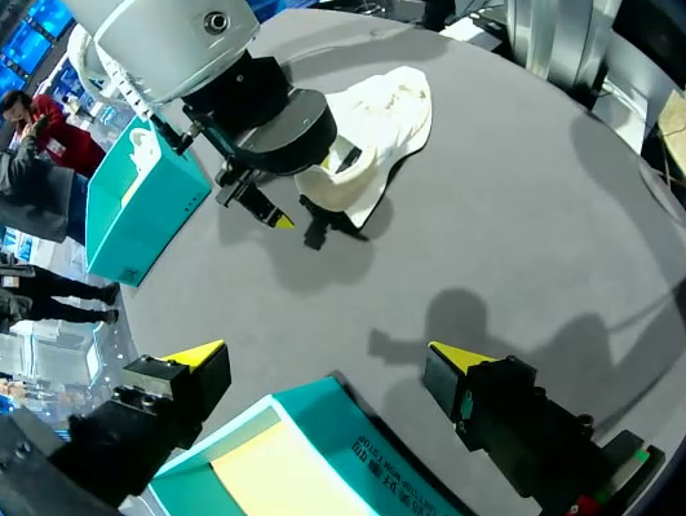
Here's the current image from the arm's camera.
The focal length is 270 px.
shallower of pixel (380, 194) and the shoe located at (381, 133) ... The shoe located at (381, 133)
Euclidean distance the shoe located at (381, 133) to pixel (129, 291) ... 632mm
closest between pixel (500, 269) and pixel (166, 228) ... Pixel (500, 269)
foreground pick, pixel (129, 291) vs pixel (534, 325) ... Pixel (534, 325)
